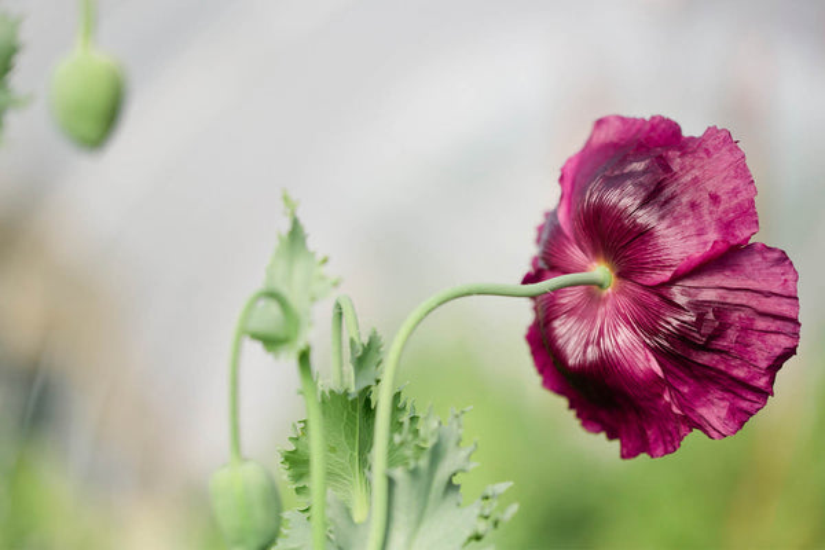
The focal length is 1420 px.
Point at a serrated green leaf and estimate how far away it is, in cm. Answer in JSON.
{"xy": [354, 435], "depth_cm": 38.8}
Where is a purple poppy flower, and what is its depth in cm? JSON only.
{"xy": [662, 288], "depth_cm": 40.5}
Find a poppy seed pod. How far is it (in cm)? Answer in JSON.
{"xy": [87, 95], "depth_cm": 39.6}
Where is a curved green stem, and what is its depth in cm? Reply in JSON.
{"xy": [237, 362], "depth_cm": 33.3}
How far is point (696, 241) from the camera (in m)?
0.400
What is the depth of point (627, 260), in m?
0.415
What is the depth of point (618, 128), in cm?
43.0
